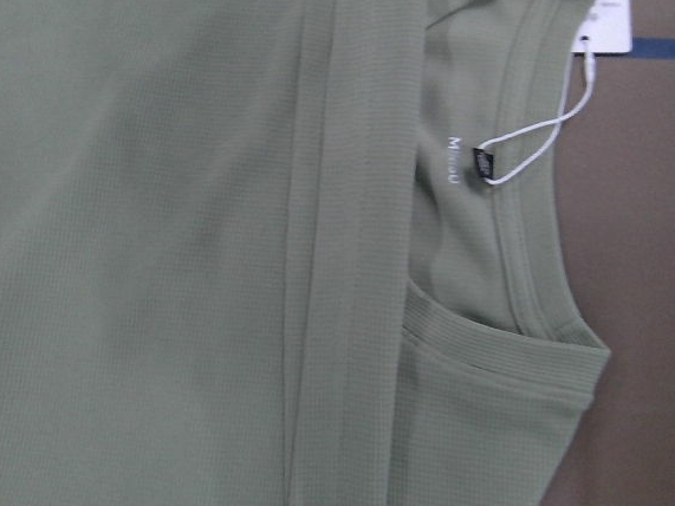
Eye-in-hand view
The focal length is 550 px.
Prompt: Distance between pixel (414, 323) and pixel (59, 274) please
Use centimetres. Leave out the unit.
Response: 16.7

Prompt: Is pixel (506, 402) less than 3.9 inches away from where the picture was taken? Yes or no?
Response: No.

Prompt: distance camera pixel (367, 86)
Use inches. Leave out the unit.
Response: 9.8

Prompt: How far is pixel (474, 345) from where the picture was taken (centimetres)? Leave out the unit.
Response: 23.5

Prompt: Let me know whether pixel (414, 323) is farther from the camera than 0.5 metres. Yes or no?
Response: No.

